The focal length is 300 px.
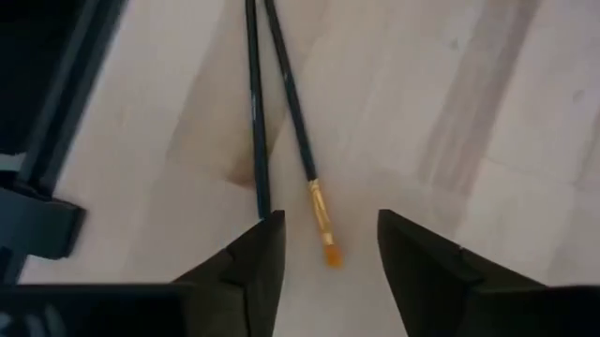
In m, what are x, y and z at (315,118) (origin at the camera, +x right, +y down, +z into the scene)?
(0.006, -0.023, 0.136)

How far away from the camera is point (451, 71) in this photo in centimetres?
13.6

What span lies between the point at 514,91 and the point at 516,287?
0.370 ft

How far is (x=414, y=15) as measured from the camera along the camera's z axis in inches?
5.40

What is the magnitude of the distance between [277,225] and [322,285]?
2.28 inches

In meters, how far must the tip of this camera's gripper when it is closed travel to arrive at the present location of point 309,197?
0.028

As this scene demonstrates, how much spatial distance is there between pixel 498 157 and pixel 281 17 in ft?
0.381

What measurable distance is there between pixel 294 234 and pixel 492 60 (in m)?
0.118

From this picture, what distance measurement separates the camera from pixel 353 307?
135 mm

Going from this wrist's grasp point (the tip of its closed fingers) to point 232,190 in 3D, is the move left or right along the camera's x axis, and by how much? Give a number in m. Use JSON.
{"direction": "left", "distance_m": 0.042}

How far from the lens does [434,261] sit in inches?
2.70

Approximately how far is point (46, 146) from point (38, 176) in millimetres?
14

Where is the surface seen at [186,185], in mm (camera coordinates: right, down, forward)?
(-52, 7, 137)

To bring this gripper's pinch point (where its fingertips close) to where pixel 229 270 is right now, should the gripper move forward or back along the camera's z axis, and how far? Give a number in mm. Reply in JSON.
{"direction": "back", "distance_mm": 45}

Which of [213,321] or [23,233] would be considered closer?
[213,321]

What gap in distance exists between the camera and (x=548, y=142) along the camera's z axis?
0.135 metres

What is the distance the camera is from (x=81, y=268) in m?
0.136

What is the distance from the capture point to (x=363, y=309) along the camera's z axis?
135mm

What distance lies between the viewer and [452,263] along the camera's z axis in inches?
2.61

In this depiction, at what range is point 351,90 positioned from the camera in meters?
0.137

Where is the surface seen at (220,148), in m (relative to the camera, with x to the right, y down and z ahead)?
(-0.036, -0.010, 0.137)

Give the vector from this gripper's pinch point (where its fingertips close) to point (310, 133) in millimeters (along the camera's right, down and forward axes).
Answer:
(-7, -35, 27)

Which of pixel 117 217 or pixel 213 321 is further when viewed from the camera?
pixel 117 217

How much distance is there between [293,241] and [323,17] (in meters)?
0.102
